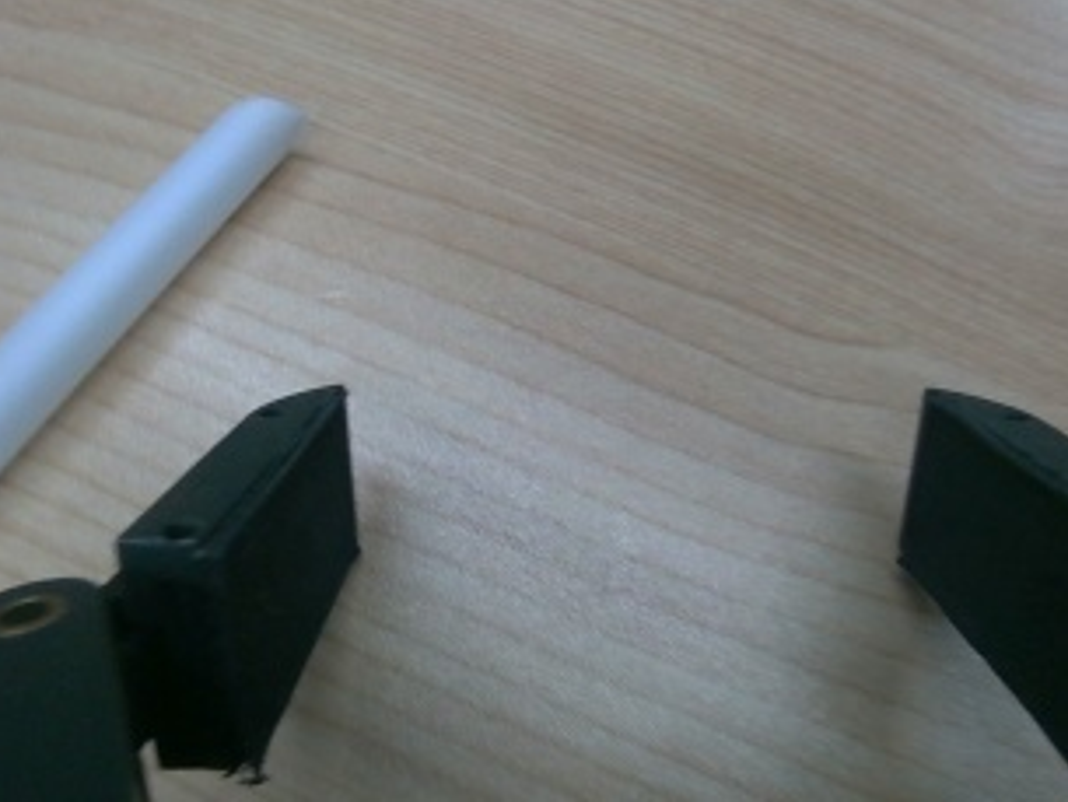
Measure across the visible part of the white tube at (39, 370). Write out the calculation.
True size ≈ 1.2 cm
Edge pixels: (2, 337), (67, 395)
Size in the image = √((67 - 2)² + (395 - 337)²) = 87 px
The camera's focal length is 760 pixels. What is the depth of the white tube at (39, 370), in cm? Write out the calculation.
Distance = focal length · true size / size in the image = 760 · 1.2 / 87 = 10.5 cm
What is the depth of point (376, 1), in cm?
14.9
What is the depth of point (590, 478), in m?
0.109
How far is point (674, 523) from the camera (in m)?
0.106
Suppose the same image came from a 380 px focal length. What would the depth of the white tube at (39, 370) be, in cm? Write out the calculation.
Distance = focal length · true size / size in the image = 380 · 1.2 / 87 = 5.2 cm
